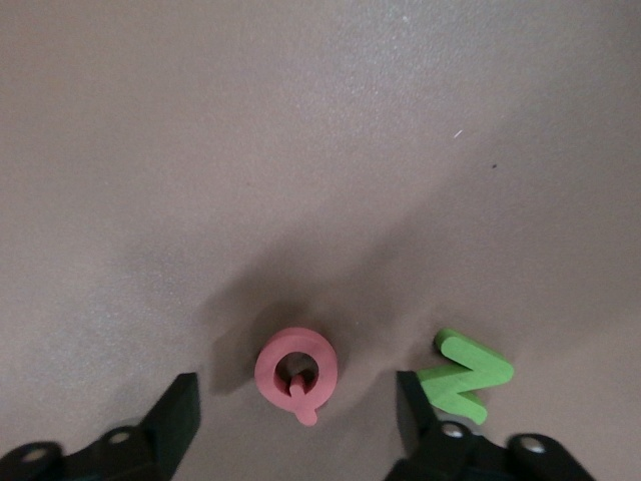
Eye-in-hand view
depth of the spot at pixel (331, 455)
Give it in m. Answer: ~0.168 meters
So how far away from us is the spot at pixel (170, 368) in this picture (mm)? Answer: ~163 millimeters
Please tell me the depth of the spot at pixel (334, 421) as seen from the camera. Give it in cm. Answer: ~16.6 centimeters
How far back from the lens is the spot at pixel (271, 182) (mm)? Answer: ~151 millimeters
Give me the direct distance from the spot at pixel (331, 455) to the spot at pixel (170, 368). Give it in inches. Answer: ~3.1 inches
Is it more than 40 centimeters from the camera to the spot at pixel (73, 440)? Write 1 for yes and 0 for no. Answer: 0
